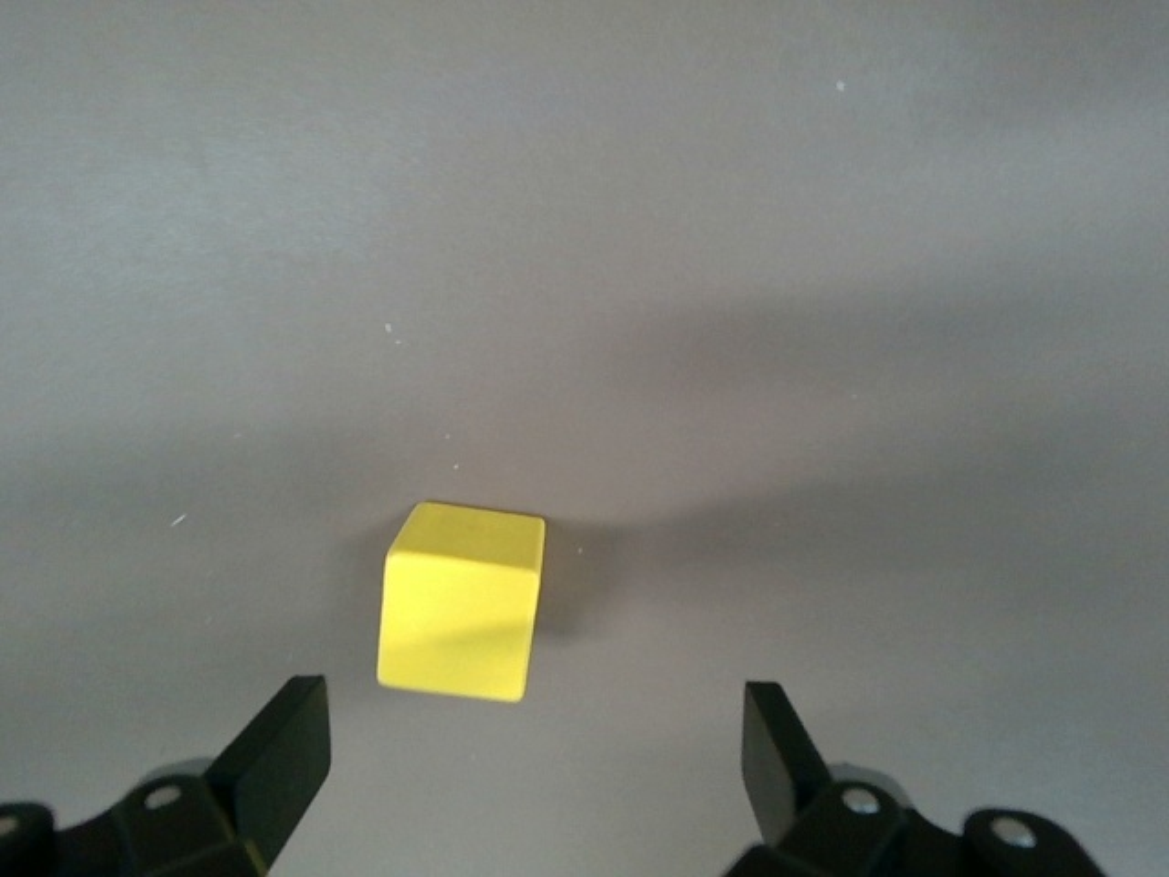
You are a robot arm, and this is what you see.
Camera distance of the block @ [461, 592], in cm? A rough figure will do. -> It's roughly 23 centimetres from the lens.
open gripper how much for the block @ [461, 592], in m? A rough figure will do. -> Roughly 0.05 metres.
